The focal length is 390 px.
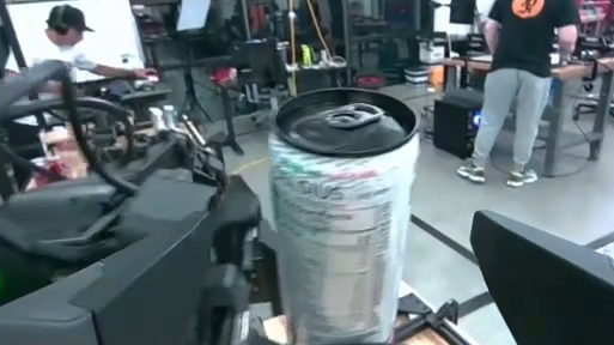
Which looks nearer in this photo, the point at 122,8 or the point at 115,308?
the point at 115,308

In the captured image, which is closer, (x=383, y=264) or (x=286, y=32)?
(x=383, y=264)

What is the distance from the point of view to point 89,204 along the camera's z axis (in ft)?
0.738

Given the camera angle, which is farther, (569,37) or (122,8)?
(122,8)

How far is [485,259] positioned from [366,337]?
0.373 ft

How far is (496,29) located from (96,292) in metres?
3.013

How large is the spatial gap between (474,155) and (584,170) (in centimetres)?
87.6

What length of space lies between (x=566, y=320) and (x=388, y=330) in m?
0.140

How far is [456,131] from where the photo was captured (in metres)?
3.514

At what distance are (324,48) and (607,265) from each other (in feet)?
15.950

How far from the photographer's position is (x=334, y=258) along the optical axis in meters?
0.182

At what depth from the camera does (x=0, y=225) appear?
0.174 metres

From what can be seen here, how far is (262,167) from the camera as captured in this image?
12.567 feet

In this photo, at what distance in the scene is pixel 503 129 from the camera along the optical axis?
343.2 centimetres

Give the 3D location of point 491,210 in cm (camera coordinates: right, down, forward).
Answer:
(128.3, 26.1, 268.8)

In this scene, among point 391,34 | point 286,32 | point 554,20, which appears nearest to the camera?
point 554,20

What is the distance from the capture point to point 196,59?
4.300 meters

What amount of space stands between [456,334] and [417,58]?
17.825ft

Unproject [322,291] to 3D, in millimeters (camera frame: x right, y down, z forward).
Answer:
(8, 58, 191)

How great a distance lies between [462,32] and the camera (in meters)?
3.886

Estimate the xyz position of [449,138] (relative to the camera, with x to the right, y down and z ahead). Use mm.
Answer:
(1332, -320, 3614)

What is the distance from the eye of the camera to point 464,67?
11.882 ft

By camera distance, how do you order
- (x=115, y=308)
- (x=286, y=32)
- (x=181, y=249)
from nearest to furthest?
(x=115, y=308) < (x=181, y=249) < (x=286, y=32)
